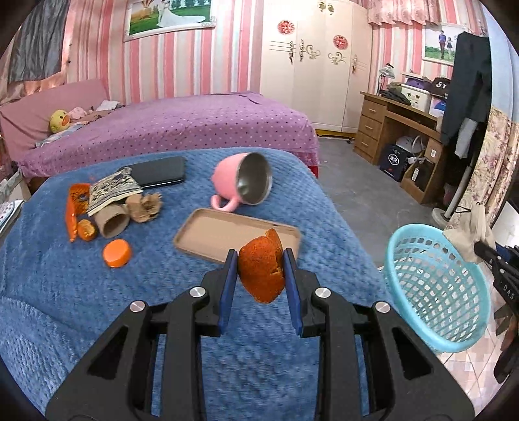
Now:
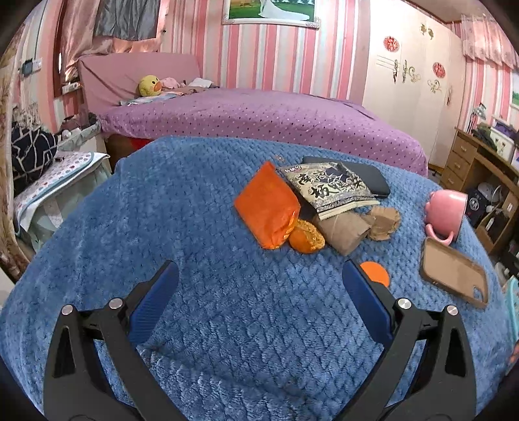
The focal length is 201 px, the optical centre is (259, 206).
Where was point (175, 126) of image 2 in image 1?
[76, 158]
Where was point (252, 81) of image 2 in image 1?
[155, 92]
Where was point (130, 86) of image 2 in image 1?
[43, 126]
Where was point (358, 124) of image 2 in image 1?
[232, 113]
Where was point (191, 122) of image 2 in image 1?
[87, 152]
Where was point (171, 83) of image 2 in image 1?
[78, 113]
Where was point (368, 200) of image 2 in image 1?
[127, 192]
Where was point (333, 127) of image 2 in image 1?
[204, 123]
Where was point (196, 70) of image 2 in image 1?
[103, 92]
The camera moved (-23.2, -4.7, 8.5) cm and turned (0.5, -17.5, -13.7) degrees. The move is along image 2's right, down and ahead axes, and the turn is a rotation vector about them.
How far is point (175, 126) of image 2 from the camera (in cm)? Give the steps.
Same point in image 1: (76, 158)
Lens distortion: too large to triangulate
Estimated depth ≈ 93.9 cm
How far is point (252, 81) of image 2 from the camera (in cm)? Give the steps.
Same point in image 1: (155, 92)
Lens distortion: too large to triangulate
Estimated depth ≈ 243.7 cm
